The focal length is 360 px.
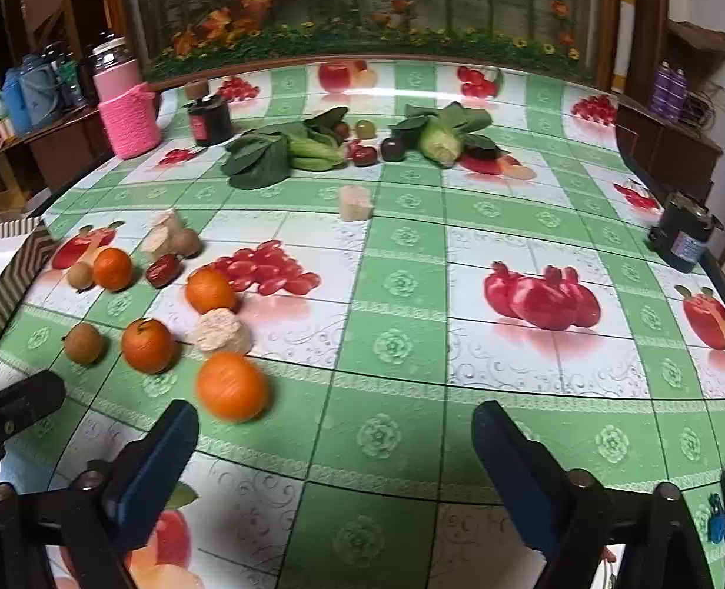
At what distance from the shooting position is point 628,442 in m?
0.144

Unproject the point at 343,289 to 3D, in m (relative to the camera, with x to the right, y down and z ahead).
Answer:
(-0.012, -0.003, 0.225)

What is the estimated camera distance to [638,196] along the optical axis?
339mm

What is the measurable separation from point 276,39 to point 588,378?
52.64 inches

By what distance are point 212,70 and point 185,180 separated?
103.9 cm

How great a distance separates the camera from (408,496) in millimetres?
137

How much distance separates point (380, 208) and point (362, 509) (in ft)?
0.741

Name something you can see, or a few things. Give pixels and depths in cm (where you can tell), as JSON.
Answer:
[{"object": "dark can", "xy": [684, 239]}, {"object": "red date", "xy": [162, 270], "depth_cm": 22.4}]

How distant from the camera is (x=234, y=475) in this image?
14.2 centimetres

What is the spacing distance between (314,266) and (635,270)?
0.263 metres

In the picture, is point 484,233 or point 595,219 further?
point 595,219

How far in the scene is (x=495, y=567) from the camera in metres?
0.110

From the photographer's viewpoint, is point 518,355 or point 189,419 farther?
point 518,355

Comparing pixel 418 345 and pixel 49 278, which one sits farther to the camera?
pixel 49 278

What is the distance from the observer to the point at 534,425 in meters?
0.159

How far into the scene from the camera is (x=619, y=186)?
1.153 ft

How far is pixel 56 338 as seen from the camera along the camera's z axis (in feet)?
0.638

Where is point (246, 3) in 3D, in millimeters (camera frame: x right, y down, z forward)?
(-366, -994, 885)
